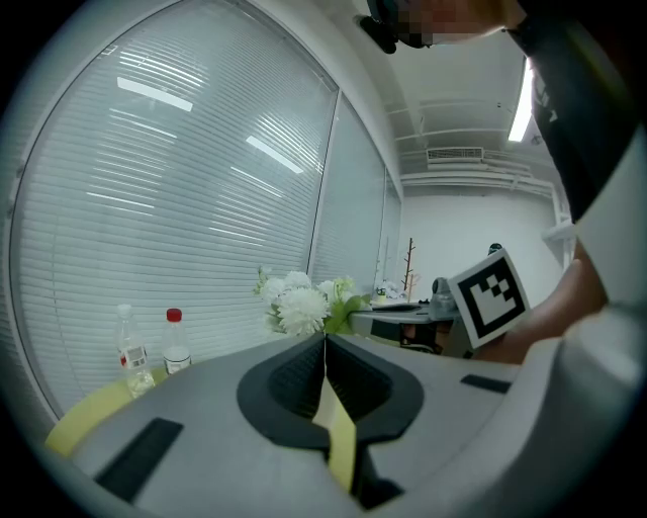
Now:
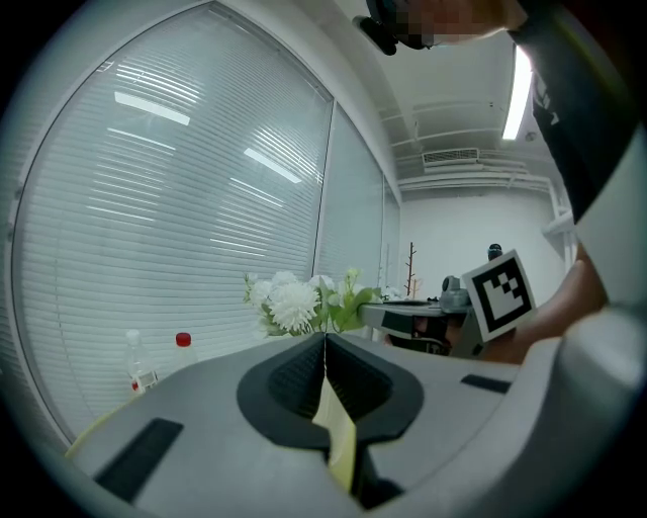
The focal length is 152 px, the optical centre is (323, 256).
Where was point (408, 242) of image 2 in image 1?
[408, 237]
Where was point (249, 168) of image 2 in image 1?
[250, 156]
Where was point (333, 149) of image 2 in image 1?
[335, 140]
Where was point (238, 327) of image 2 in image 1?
[234, 315]
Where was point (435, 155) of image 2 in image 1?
[439, 152]
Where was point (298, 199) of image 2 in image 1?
[298, 190]
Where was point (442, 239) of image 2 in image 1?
[442, 236]
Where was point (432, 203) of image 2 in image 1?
[434, 200]
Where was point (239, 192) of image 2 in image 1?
[238, 181]
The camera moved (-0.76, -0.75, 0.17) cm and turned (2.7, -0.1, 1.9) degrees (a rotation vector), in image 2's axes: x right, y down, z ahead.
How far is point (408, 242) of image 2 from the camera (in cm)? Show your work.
Match in image 1: (408, 237)
Lens distortion: too large to triangulate
Depth by eye: about 253.5 cm
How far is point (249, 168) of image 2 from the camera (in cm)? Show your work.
Match in image 1: (250, 156)
Lens distortion: too large to triangulate
Depth by eye: about 48.2 cm
